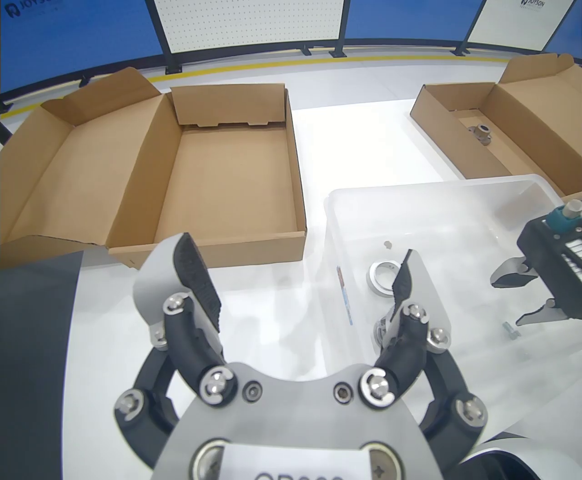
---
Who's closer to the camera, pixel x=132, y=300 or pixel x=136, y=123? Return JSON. {"estimate": "pixel x=132, y=300"}
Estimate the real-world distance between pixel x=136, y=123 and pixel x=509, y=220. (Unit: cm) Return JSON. {"estimate_cm": 59.9}
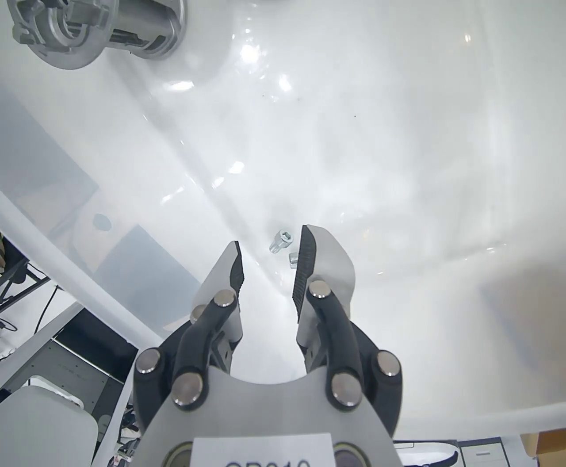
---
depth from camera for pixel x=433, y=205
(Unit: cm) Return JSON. {"estimate_cm": 12.4}
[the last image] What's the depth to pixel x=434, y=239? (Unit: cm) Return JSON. {"estimate_cm": 13.4}
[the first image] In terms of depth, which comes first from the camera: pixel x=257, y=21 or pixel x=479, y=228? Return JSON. {"estimate": "pixel x=479, y=228"}
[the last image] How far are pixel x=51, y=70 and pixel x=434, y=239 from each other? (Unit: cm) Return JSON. {"estimate_cm": 26.9}
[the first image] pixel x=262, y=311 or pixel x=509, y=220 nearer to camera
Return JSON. {"estimate": "pixel x=262, y=311"}
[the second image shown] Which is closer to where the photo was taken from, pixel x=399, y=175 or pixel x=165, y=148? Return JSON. {"estimate": "pixel x=399, y=175"}
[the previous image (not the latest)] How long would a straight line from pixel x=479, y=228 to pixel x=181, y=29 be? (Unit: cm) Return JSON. {"estimate_cm": 180.7}
